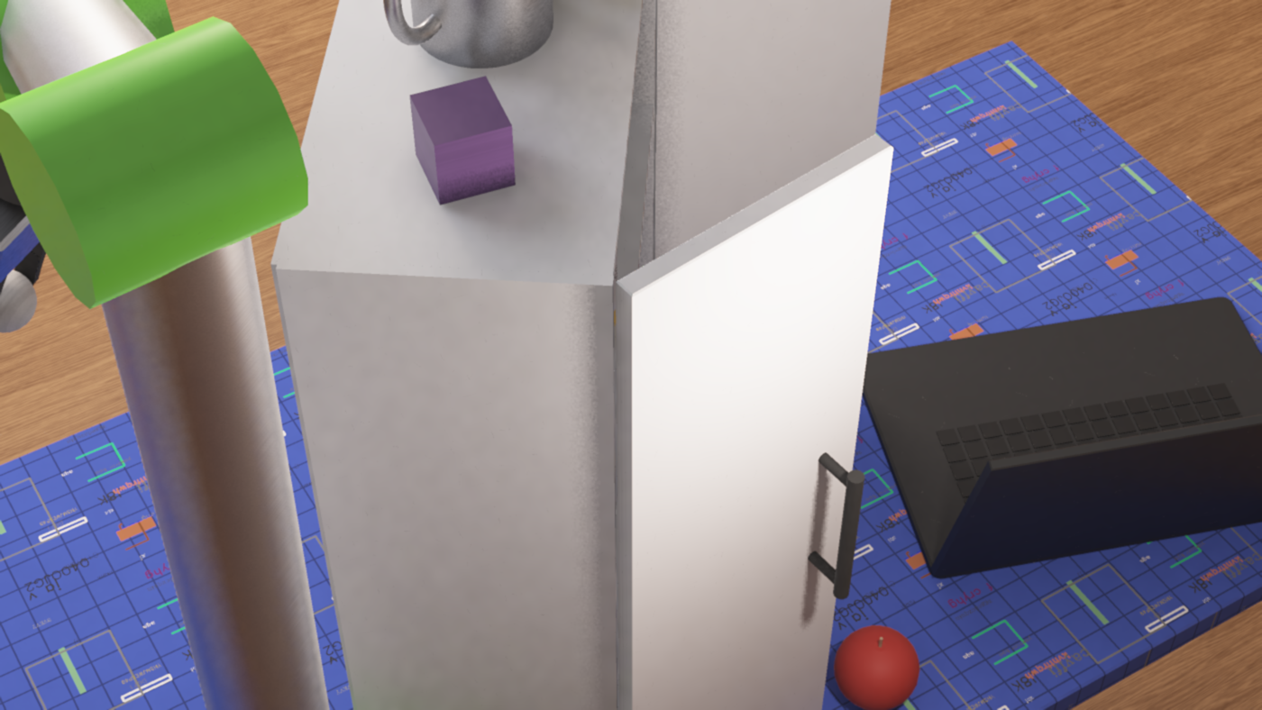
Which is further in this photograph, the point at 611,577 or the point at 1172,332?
the point at 1172,332

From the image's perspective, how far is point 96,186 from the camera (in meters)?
0.802

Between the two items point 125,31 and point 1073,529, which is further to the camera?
point 1073,529

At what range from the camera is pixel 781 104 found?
1514 millimetres

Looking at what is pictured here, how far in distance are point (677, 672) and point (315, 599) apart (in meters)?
0.416

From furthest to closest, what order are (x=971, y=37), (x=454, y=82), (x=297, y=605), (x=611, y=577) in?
1. (x=971, y=37)
2. (x=611, y=577)
3. (x=454, y=82)
4. (x=297, y=605)

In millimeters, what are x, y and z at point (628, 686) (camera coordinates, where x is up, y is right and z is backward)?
(-214, -1, -1336)

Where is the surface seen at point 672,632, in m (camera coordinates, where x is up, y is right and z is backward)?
(-0.177, 0.027, -1.321)

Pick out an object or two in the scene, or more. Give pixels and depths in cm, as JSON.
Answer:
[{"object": "block", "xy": [462, 140], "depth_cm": 107.6}]

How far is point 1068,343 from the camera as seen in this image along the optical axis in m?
1.834

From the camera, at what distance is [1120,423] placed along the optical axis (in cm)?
177.0

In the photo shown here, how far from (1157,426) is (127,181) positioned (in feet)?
3.833

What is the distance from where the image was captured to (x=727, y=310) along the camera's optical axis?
1.127 m

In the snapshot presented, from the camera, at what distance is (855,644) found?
156.9cm

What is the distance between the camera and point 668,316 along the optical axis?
1.092 m

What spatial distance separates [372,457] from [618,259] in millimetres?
253

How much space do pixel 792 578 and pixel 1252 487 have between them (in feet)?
1.490

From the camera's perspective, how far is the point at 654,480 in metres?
1.189
